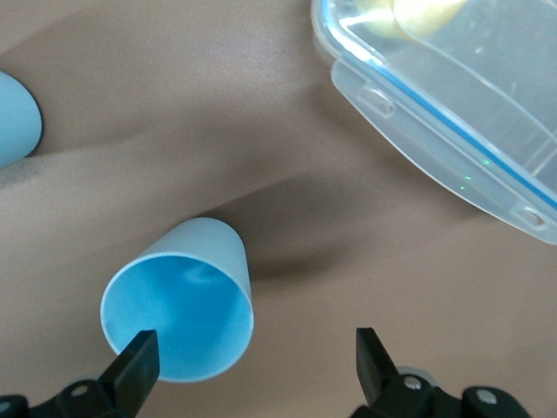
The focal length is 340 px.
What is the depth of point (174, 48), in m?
0.207
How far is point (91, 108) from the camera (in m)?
0.216
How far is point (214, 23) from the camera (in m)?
0.204
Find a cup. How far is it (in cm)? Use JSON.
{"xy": [184, 289], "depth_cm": 23.4}
